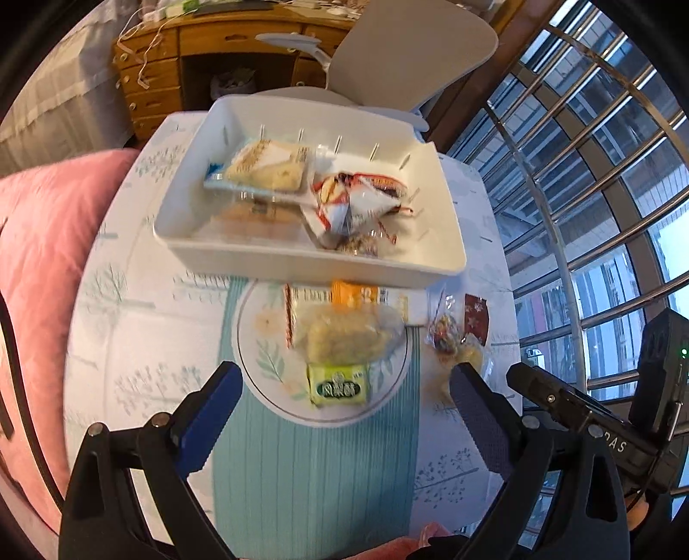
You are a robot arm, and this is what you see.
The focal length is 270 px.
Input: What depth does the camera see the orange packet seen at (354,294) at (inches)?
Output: Close to 10.9 in.
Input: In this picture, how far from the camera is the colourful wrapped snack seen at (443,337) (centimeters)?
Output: The depth is 28.7 cm.
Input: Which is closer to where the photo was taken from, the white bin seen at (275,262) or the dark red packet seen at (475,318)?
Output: The nearer one is the white bin.
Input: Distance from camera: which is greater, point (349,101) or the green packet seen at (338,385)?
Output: The more distant is point (349,101).
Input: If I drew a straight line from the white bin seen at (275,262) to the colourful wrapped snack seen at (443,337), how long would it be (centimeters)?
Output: Roughly 19.9 cm.
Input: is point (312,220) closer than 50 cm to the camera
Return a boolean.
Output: true
